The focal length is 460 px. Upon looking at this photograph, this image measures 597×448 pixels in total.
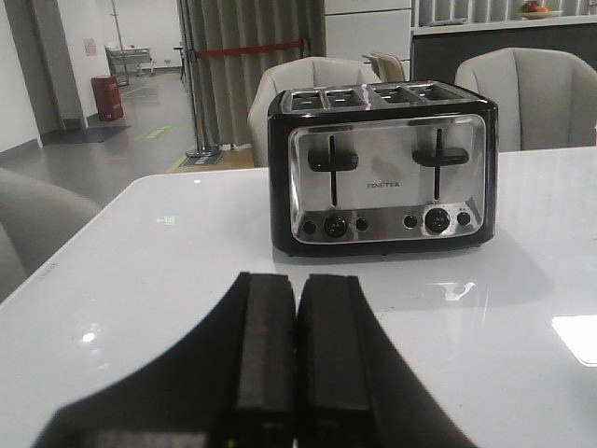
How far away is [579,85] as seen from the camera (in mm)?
1333

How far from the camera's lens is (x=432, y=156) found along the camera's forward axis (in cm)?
48.4

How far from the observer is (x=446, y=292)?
0.464m

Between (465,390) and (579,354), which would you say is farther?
(579,354)

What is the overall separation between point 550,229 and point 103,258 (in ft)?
1.869

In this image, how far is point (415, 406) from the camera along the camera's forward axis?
0.234 feet

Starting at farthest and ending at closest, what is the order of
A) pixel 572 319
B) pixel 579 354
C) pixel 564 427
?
pixel 572 319 → pixel 579 354 → pixel 564 427

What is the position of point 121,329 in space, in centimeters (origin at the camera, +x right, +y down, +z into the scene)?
(-17.0, 12.1, 44.2)

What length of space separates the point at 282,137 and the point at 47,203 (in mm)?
428

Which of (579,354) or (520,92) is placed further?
(520,92)

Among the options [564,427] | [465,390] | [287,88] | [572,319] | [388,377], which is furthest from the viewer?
[287,88]

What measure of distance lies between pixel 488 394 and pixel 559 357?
7.7cm

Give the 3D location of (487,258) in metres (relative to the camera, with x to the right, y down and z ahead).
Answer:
(0.214, 0.062, 0.524)

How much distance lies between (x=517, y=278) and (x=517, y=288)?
22 millimetres

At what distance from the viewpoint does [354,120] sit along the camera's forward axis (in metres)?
0.485

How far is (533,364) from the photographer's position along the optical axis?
0.363 metres

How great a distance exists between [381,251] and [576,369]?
0.726 feet

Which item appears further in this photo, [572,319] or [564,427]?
[572,319]

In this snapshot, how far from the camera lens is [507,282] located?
0.473m

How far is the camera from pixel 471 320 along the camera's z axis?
41.8 cm

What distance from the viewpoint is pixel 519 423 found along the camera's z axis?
1.022ft

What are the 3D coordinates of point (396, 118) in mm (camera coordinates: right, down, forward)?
(103, -90, 482)

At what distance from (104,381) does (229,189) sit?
470 mm
